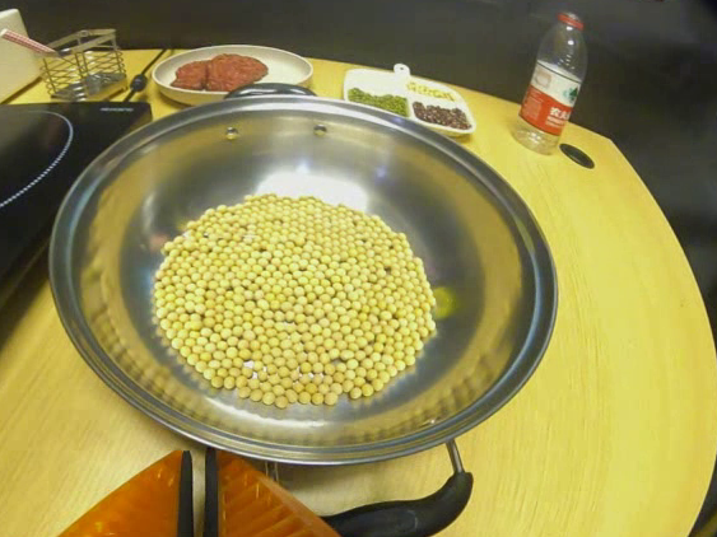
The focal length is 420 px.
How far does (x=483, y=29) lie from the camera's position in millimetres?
496

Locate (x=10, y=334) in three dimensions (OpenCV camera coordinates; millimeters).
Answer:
(-208, 46, 181)

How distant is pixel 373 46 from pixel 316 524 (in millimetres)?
642

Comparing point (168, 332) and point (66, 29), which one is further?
point (66, 29)

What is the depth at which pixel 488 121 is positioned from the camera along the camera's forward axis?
1.672 ft

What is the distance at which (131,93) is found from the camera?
0.387m

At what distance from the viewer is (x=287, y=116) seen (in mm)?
270

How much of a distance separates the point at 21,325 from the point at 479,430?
0.957 ft

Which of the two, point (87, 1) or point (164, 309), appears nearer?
point (164, 309)

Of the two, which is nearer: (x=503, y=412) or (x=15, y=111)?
(x=503, y=412)

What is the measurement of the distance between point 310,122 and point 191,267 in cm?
14.4

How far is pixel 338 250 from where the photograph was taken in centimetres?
26.4

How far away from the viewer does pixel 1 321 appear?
0.183 m

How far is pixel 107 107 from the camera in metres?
0.294

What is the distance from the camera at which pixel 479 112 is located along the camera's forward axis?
20.67 inches

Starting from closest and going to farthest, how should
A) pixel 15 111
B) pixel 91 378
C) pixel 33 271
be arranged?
pixel 91 378 < pixel 33 271 < pixel 15 111

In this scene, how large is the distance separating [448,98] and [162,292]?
0.473 meters

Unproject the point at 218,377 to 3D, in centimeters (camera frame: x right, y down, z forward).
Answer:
(-6.7, 6.2, 19.0)

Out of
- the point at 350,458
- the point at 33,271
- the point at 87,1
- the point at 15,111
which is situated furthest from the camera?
the point at 87,1

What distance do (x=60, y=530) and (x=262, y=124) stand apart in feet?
1.016

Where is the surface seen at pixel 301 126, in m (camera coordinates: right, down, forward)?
(-0.034, -0.114, 0.276)

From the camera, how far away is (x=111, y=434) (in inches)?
6.53

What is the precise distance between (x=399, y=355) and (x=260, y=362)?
3.02 inches
